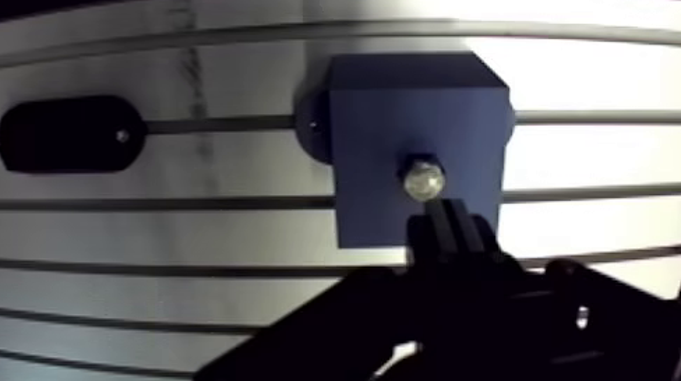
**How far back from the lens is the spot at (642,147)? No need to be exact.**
around 29 centimeters

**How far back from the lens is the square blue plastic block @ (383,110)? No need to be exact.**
around 22 centimeters

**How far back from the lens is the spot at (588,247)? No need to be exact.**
around 32 centimeters

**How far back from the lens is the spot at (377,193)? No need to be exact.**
around 23 centimeters

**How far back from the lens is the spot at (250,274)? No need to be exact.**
around 34 centimeters

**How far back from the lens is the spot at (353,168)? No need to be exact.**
around 23 centimeters

